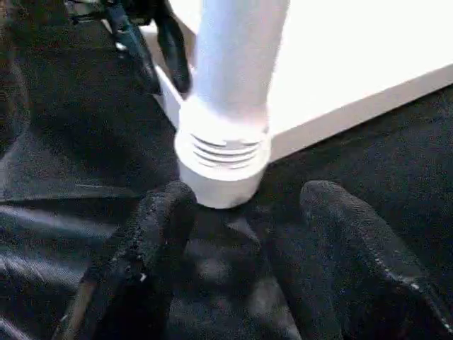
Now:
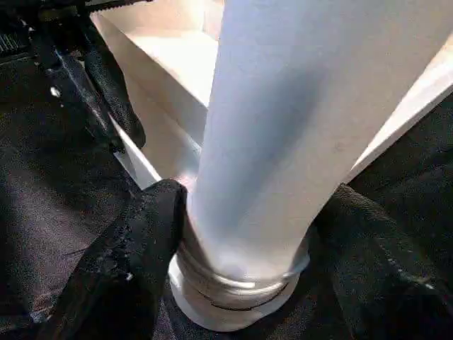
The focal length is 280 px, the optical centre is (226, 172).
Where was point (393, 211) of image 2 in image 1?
[392, 142]
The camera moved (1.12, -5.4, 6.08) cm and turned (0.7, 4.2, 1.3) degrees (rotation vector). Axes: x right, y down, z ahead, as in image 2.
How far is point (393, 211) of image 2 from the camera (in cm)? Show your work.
Same point in image 1: (392, 142)
Lens distortion: small
With the camera's turn undone = (392, 142) rotated by (-0.7, -4.2, -1.3) degrees = (365, 143)
Disparity in y = 143 - 211 = -68 px
Pixels from centre = 143 - 172 = -29 px
Depth = (focal length · move down - pixels from centre · move ahead) / disparity = (280 · (-5.4) - (-29) · 6.08) / (-68) = (-1512 - (-176.32)) / (-68) = -1335.68 / (-68) = 19.6 cm
